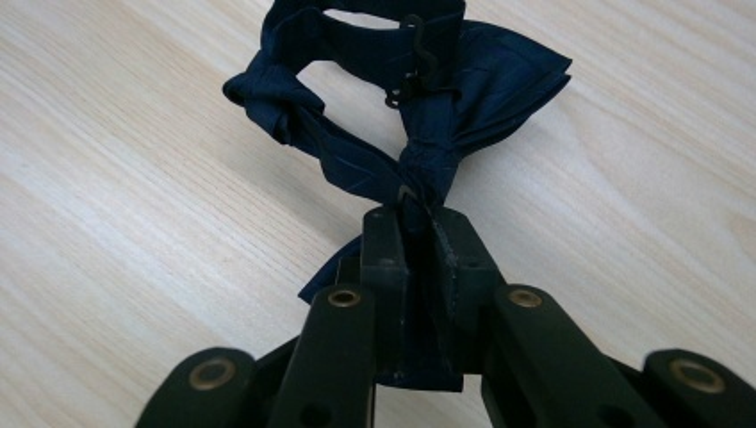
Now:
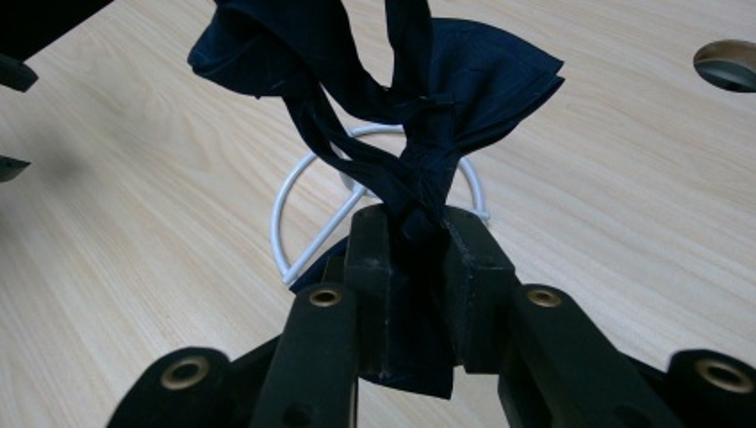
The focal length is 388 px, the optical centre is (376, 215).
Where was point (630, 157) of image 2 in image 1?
out of view
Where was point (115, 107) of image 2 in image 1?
out of view
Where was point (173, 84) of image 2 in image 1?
out of view
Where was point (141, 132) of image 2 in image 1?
out of view
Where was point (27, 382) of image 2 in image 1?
out of view
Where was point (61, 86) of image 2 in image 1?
out of view
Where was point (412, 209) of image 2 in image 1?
moved
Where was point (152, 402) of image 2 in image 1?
on the gripper
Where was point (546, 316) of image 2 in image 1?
on the gripper
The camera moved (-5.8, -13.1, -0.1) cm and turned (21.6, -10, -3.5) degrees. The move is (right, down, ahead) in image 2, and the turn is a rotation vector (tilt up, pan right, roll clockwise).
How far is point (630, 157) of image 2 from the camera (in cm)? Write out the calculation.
Match in image 1: out of view, so can't triangulate
Depth by eye ~ 23.7 cm
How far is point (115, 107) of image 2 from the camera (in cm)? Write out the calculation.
Match in image 1: out of view, so can't triangulate
Depth by eye ~ 34.3 cm
